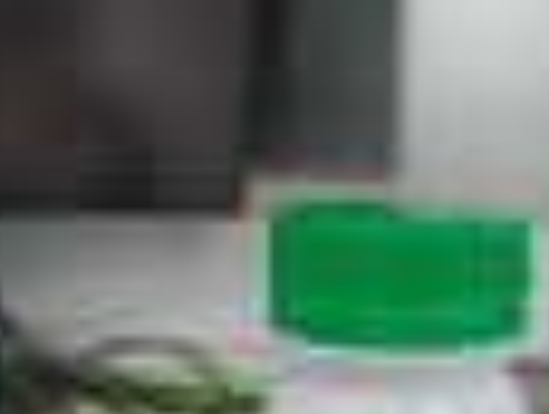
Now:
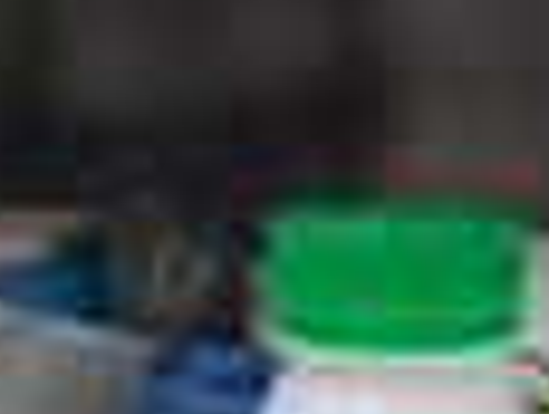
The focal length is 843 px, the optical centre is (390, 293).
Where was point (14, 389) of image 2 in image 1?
out of view
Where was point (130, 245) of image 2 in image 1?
out of view
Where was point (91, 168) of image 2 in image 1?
out of view
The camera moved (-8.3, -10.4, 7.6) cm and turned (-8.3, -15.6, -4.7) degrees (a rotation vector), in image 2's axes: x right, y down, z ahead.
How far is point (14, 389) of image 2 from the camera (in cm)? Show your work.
Same point in image 1: out of view, so can't triangulate
Depth by eye ≈ 44.4 cm
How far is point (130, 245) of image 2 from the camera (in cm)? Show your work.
Same point in image 1: out of view, so can't triangulate
Depth by eye ≈ 55.7 cm
